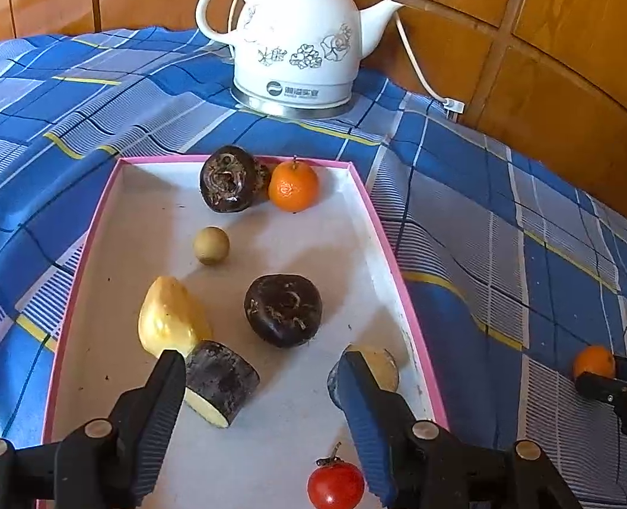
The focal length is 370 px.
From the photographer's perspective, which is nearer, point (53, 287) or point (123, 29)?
point (53, 287)

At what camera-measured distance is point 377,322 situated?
22.6cm

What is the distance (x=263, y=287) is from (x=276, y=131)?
0.217 meters

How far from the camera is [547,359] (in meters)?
0.241

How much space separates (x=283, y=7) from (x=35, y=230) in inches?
12.34

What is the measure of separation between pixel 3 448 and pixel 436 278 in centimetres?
24.6

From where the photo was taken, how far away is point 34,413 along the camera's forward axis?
14.7 cm

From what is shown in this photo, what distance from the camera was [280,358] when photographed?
0.645 feet

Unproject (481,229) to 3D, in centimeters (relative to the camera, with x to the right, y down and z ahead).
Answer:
(16.3, -2.4, 32.5)

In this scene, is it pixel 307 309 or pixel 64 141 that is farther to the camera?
pixel 64 141

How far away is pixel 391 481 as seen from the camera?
0.065 metres

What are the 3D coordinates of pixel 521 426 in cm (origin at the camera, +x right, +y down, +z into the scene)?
(14.3, 11.1, 19.5)

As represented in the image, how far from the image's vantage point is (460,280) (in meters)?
0.264

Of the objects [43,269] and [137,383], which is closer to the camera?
[137,383]

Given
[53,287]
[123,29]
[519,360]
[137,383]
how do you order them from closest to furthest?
[137,383] < [53,287] < [519,360] < [123,29]

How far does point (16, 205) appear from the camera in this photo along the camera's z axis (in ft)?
0.744

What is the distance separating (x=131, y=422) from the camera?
0.230ft

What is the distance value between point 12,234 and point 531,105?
2.135 feet

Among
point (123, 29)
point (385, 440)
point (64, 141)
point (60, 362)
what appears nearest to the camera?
point (385, 440)

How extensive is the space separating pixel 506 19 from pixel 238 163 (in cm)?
46.0

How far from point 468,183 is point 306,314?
27.5cm

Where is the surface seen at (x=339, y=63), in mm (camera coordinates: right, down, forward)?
(34, -207, 357)

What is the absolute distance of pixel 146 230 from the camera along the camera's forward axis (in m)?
0.239
